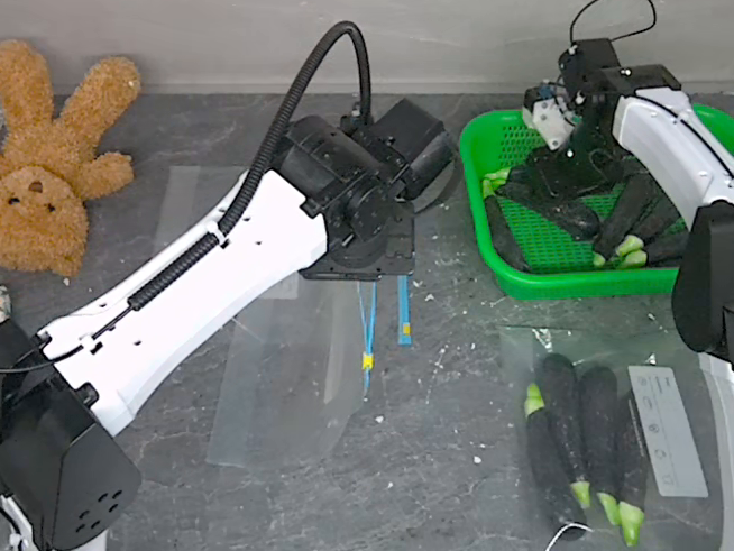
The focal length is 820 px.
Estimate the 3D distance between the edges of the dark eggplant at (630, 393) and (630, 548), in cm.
15.2
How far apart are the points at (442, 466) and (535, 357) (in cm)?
17.3
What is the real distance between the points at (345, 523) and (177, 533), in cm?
17.1
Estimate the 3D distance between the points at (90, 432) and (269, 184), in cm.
18.3
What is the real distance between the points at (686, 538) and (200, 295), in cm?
63.6
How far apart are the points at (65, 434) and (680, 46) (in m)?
1.067
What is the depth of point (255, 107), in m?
1.220
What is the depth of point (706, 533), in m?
0.837
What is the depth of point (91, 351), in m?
0.465
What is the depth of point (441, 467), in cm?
87.5
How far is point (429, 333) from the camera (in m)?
0.979
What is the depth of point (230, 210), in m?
0.519
